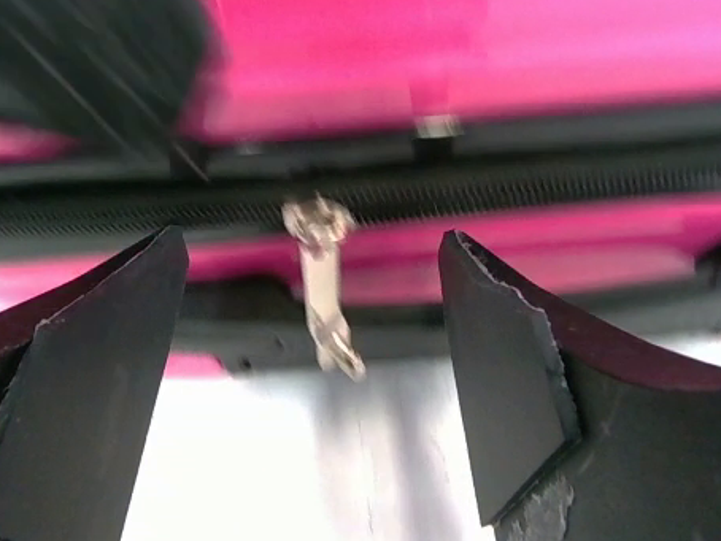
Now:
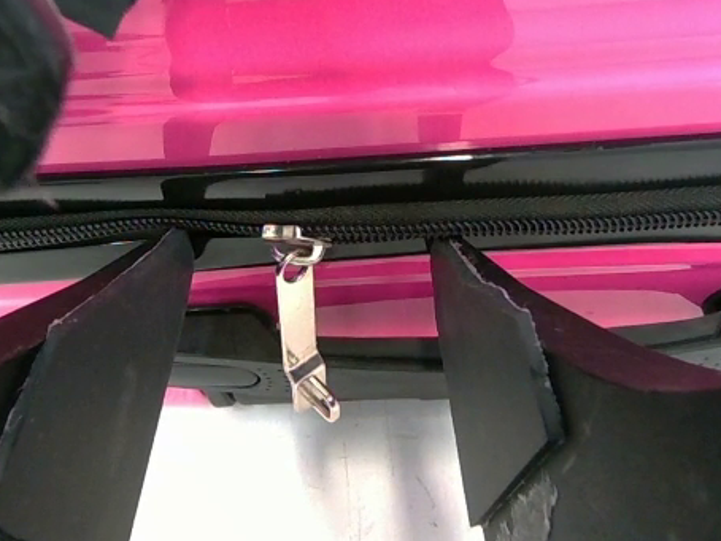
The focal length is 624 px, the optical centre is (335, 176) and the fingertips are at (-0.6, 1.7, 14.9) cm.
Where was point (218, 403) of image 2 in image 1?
[234, 371]
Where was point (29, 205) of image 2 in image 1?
[47, 187]
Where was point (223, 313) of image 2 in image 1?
[240, 285]
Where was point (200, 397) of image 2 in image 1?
[216, 366]
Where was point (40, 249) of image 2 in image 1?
[53, 232]
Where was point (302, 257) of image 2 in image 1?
[324, 230]
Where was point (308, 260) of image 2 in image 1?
[332, 227]
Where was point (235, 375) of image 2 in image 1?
[253, 344]
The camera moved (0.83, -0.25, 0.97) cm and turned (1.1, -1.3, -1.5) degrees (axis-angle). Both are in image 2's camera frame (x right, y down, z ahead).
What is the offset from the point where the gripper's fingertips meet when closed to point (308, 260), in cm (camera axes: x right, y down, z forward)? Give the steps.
In image 1: (332, 227)
Lens distortion: small
With the camera's turn undone = (332, 227) rotated by (-1.1, 1.3, 1.5) degrees = (345, 239)
Disparity in x = 345 - 308 = 37 px
Pixels from centre = 345 - 335 = 10 px
Depth = (focal length · move right - pixels from centre · move ahead) / disparity = (624 · 0.83 - 10 · 0.97) / 37 = (517.92 - 9.7) / 37 = 508.22 / 37 = 13.7 cm
Right of the camera = (x - centre x) · depth / focal length = (308 - 335) · 13.7 / 624 = -0.6 cm
Down from the camera = (y - centre y) · depth / focal length = (260 - 176) · 13.7 / 624 = 1.8 cm
Offset = (right, down, depth) - fingertips = (-0.6, 1.8, 13.7) - (-0.6, 1.7, 14.9) = (0.0, 0.1, -1.2) cm
Between the fingers? yes
